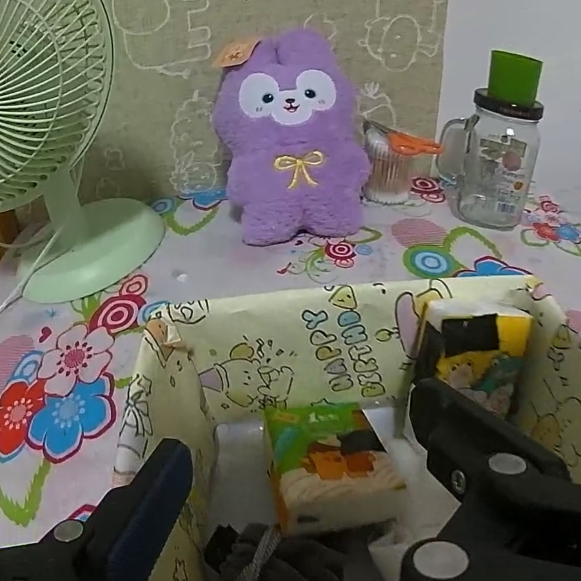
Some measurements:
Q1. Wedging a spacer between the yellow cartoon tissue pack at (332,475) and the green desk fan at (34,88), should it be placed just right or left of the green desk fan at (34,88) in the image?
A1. Right.

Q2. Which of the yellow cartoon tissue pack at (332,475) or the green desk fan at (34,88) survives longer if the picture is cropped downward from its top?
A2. The yellow cartoon tissue pack.

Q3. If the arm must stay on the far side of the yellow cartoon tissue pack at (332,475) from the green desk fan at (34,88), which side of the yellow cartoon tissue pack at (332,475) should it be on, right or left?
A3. Right.

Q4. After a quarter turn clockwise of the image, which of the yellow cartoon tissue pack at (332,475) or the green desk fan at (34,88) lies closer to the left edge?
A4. The yellow cartoon tissue pack.

